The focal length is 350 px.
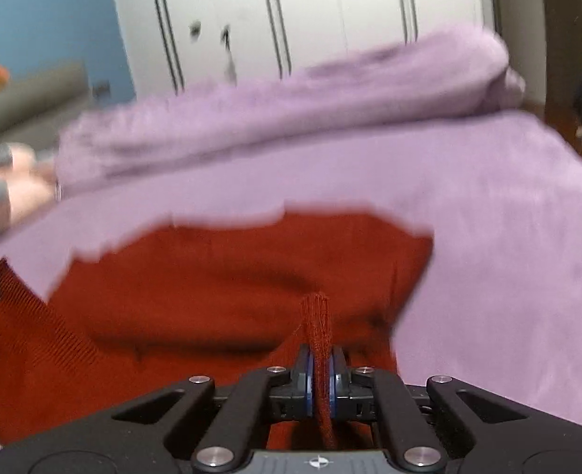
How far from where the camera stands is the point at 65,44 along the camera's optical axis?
1.683 metres

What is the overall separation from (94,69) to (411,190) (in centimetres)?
242.2

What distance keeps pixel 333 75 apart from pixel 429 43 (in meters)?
0.274

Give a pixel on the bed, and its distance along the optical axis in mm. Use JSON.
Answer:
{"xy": [550, 281], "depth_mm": 237}

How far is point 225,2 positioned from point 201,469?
7.888 feet

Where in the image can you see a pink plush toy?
[4, 187]

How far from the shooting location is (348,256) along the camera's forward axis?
1.037 feet

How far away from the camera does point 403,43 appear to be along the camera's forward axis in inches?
31.77

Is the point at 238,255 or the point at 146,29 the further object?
the point at 146,29

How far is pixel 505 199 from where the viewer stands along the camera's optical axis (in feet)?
1.189

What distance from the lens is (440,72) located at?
672 millimetres

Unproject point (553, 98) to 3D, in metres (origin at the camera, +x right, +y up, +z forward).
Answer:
(2.424, 1.401, 2.445)

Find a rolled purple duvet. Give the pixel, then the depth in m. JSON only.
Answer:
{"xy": [315, 106], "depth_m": 0.732}

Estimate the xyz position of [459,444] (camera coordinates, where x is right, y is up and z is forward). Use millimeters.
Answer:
(36, -44, 59)

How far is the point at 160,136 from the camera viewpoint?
876 millimetres

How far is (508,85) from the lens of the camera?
670mm

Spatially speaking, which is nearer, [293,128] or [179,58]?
[293,128]

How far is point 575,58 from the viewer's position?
1883mm

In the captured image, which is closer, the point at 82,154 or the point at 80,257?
the point at 80,257

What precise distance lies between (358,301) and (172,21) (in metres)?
2.477
